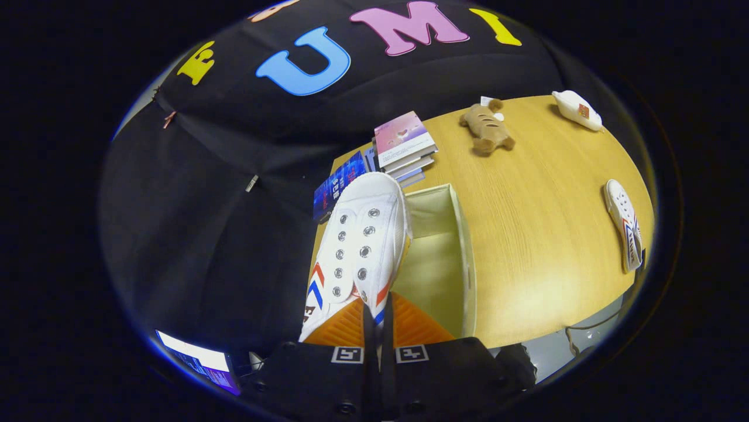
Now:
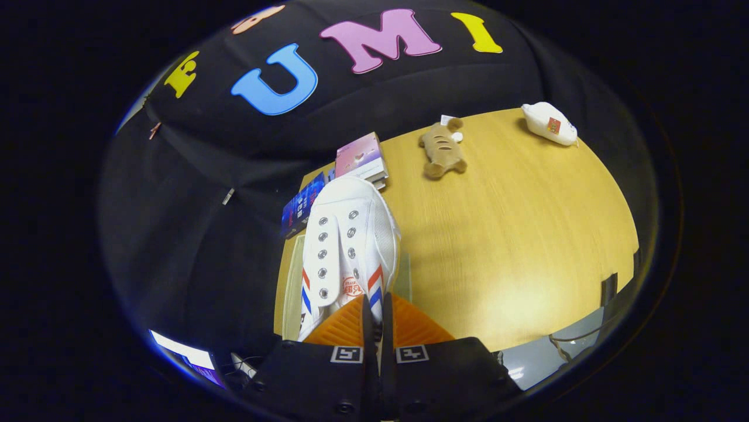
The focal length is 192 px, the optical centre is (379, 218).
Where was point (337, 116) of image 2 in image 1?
[372, 96]
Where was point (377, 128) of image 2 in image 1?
[414, 108]
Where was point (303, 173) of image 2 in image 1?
[334, 156]
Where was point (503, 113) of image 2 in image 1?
[535, 99]
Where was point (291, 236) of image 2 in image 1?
[325, 220]
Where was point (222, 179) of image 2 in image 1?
[245, 165]
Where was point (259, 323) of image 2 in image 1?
[282, 319]
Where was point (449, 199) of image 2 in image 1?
[502, 175]
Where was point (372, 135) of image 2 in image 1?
[412, 113]
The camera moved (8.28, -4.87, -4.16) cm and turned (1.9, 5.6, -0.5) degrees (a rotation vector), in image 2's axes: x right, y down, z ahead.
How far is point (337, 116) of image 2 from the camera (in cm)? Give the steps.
In image 1: (372, 96)
Lens distortion: too large to triangulate
Depth ≈ 63.2 cm
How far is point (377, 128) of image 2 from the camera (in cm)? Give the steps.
In image 1: (414, 108)
Lens distortion: too large to triangulate
Depth ≈ 69.7 cm
